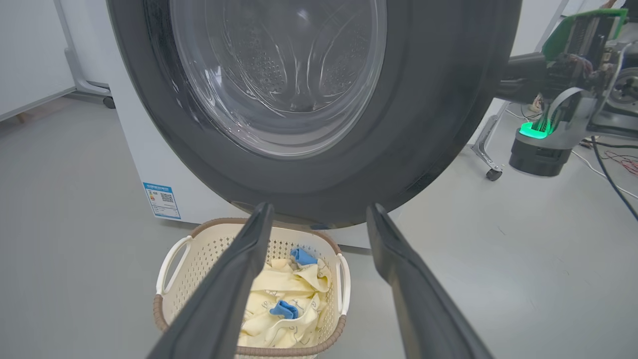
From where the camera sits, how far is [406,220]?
2.558ft

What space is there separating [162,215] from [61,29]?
0.997 metres

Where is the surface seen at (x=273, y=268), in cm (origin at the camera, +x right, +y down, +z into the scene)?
(-9.2, 20.2, 53.2)

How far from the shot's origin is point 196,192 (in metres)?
0.543

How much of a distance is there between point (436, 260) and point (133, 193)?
34.32 inches

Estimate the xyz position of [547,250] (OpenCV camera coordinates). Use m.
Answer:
(0.750, 0.243, 0.766)

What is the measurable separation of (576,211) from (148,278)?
4.975 ft

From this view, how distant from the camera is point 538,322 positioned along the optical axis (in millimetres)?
561

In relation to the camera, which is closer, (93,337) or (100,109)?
(93,337)

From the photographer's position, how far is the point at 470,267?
66.9cm

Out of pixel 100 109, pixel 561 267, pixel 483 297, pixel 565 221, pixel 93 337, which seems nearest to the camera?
pixel 93 337

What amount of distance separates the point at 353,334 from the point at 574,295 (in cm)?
65.5

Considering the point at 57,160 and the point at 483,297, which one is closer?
the point at 483,297

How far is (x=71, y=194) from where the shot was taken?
660mm

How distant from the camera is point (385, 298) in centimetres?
55.7

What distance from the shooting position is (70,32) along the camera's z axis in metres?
0.950

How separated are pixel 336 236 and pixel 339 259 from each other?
6.15 inches

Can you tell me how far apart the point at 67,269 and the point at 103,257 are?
0.067 metres

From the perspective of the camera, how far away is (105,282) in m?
0.492

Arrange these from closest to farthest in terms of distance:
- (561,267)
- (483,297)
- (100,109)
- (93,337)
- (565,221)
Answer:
1. (93,337)
2. (483,297)
3. (561,267)
4. (565,221)
5. (100,109)

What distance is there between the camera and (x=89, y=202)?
0.648 m

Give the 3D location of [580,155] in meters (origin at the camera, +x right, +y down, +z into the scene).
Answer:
(1.690, -0.130, 1.484)

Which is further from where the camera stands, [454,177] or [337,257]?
[454,177]
